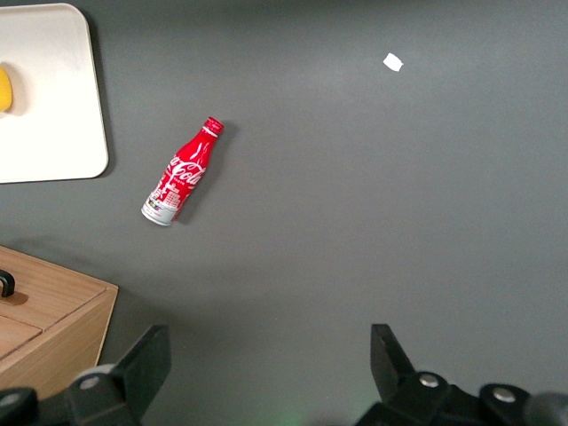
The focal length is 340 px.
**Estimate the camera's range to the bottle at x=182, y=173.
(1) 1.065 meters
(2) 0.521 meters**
2

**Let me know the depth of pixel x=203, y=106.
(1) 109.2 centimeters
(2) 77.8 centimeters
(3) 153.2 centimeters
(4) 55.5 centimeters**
4

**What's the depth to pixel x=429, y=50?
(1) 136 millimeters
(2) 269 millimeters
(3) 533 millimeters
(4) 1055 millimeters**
3

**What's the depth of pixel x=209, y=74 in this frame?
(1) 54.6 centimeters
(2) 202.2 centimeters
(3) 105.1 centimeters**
1

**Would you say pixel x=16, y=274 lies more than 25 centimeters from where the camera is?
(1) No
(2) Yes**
2

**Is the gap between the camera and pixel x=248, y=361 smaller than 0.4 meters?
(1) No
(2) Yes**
1

